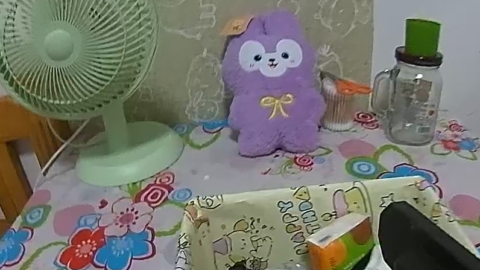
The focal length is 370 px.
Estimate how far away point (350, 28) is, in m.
0.596
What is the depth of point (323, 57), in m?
0.619
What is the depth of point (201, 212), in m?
0.282
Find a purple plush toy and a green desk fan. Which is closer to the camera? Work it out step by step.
Purple plush toy: at (277, 109), depth: about 51.0 cm
Green desk fan: at (72, 19), depth: about 31.9 cm
Compare the depths: 31.9 < 51.0
Closer: green desk fan
